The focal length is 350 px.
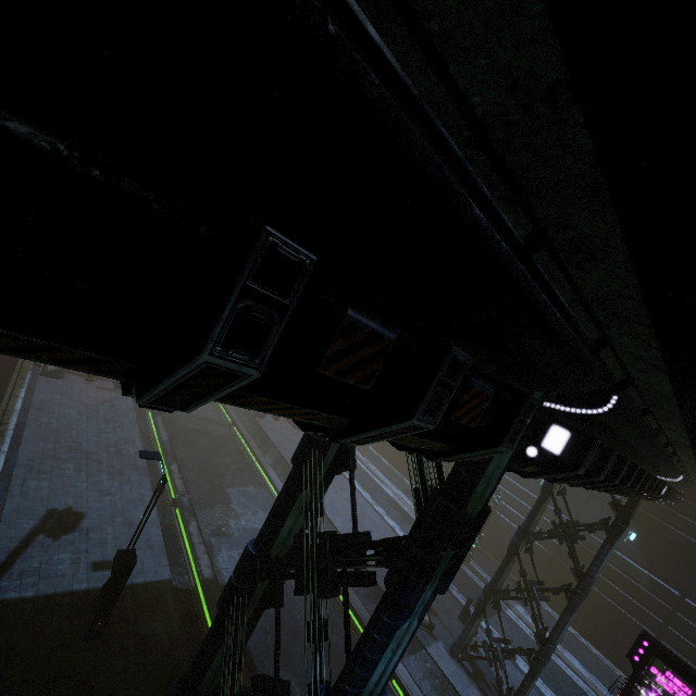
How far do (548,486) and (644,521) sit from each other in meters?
13.7

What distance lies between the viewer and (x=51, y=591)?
406 inches

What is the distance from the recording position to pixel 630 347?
139 inches

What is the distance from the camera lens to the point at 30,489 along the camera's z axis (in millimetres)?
13172

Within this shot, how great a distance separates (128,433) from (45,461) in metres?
4.81

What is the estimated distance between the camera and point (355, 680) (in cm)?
422

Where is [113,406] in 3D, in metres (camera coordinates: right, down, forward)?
(-14.44, 3.58, 21.44)

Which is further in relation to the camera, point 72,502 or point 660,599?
point 660,599

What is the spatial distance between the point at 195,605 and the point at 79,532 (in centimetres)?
500

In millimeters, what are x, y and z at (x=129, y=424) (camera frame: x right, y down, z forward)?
(-12786, 4496, 20406)

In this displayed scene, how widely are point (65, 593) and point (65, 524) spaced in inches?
112

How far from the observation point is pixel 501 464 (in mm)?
4344

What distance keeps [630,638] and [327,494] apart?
20.3 m

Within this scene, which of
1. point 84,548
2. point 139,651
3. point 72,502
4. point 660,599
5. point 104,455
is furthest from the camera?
point 660,599

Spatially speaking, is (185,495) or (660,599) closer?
(185,495)

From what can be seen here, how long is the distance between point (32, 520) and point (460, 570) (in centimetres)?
2317

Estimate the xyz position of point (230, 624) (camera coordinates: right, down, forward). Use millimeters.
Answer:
(-2038, 4781, 6012)

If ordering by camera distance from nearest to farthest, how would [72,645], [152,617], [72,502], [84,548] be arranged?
[72,645] → [152,617] → [84,548] → [72,502]

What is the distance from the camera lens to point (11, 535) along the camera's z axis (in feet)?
36.9

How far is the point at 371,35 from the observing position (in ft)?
3.71

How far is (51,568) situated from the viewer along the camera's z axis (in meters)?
10.9

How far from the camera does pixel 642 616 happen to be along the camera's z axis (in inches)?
828

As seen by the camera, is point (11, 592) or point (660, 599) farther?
point (660, 599)
